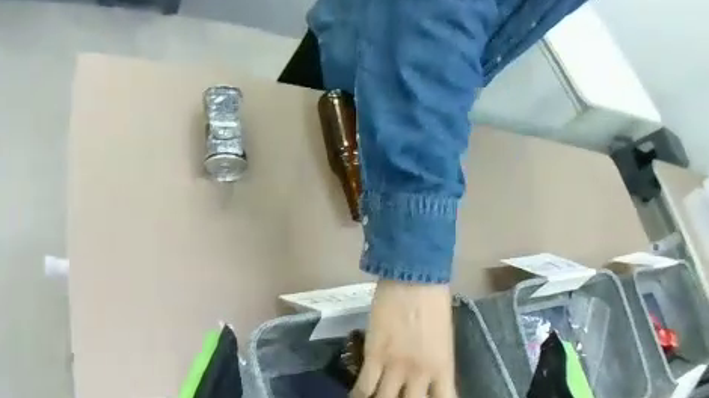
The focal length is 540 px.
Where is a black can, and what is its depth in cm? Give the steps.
Pixel: (222, 131)
Opposite edges: (225, 86), (225, 181)
Size in the image = 181 − 86 = 95 px
Physical size ≈ 11.8 cm
Depth = focal length × physical size ÷ size in the image = 540 × 11.8 ÷ 95 = 67.1 cm
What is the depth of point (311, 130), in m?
0.784
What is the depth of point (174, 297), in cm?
55.3
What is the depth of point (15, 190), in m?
1.235
